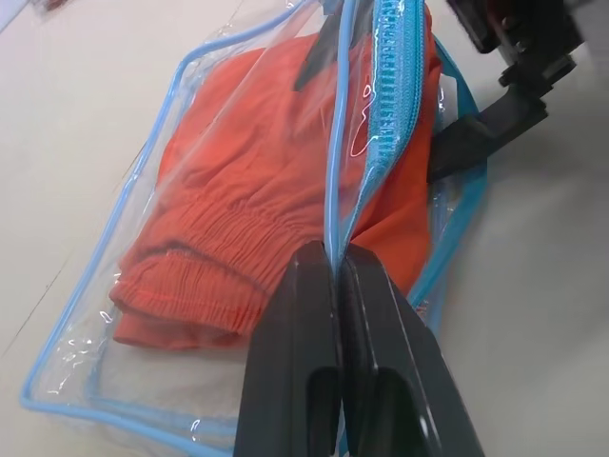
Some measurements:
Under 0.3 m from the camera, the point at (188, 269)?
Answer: yes
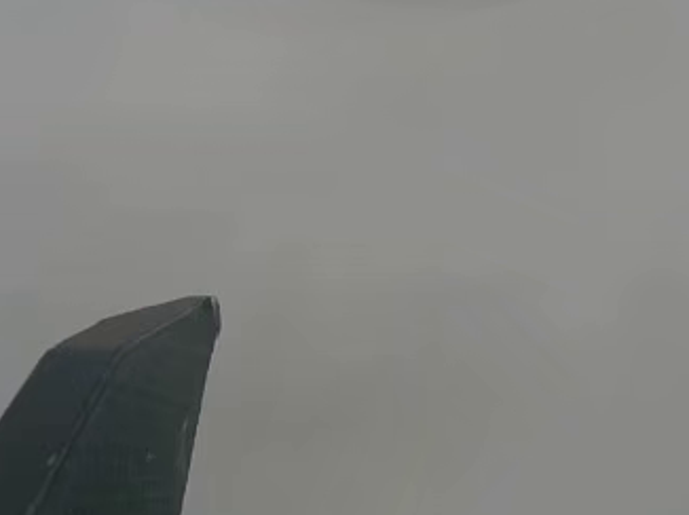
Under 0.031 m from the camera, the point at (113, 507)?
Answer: no
